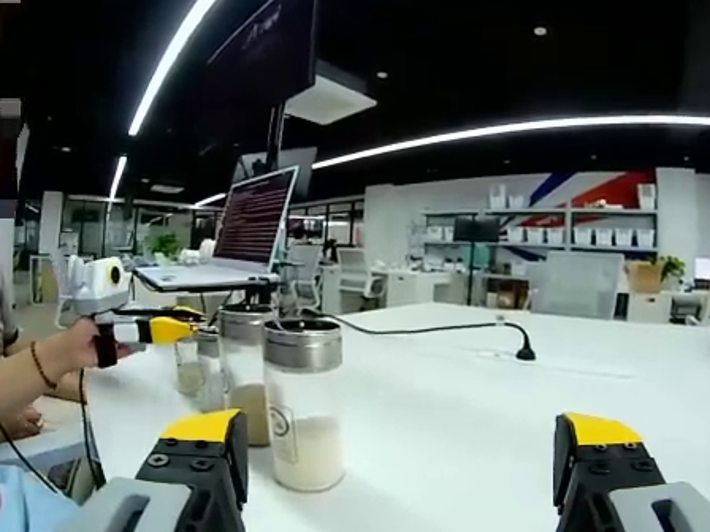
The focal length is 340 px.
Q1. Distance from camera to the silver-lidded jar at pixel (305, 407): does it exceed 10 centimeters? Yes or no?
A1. yes

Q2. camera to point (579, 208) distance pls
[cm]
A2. 414.5 centimeters, roughly.

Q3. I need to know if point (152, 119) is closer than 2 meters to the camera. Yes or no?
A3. no

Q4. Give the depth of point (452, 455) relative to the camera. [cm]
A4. Roughly 25.1 centimeters from the viewpoint.

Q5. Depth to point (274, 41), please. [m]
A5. Estimated at 0.639 meters.

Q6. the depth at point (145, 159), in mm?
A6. Estimated at 4676 millimeters.

